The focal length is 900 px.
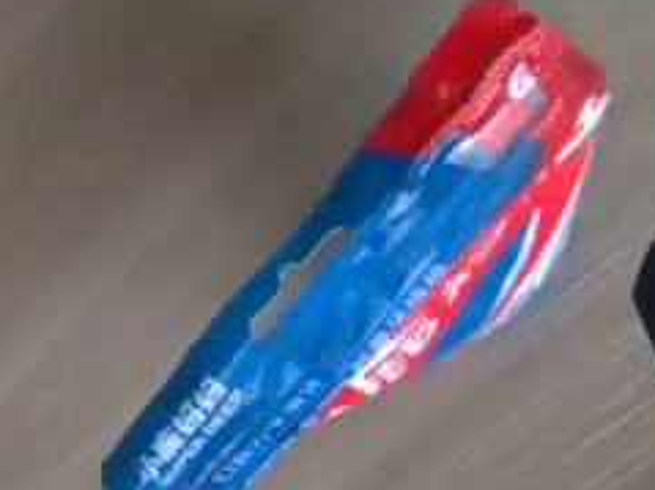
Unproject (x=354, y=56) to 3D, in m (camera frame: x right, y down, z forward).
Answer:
(0.009, -0.074, 0.362)

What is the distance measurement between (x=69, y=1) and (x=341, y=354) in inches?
10.64

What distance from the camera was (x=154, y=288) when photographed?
1.276 feet

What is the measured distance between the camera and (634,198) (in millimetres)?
336

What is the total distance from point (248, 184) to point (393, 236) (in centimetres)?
19.8

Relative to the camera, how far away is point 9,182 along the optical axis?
1.350 ft

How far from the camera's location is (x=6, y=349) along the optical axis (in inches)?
16.28

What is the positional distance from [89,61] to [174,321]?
123mm

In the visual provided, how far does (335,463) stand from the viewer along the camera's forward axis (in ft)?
1.207

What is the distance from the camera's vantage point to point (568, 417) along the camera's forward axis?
343mm

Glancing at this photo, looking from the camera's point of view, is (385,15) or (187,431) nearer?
(187,431)

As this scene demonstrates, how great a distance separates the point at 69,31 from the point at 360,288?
10.50 inches

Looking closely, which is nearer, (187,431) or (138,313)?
(187,431)

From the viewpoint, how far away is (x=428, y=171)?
7.09 inches

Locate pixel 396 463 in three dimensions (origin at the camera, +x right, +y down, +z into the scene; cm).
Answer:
(2.7, 8.9, 36.1)

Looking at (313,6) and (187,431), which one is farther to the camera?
(313,6)

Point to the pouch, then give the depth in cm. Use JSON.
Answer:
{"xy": [390, 302], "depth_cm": 19.5}

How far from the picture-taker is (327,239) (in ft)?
0.601
